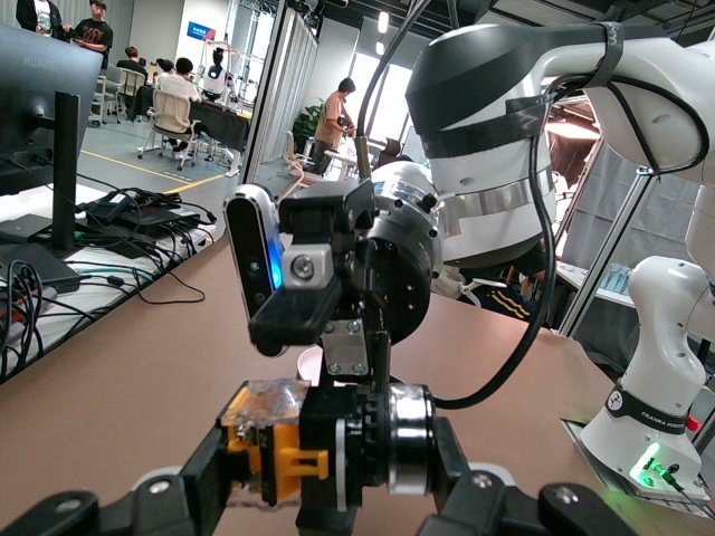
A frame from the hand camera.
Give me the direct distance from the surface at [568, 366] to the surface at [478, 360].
0.350 m.

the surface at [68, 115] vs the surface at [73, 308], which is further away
The surface at [68, 115].

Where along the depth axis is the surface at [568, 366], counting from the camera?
1.281 m.

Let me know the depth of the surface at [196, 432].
0.600 m.

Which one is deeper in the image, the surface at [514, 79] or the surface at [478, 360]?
The surface at [478, 360].

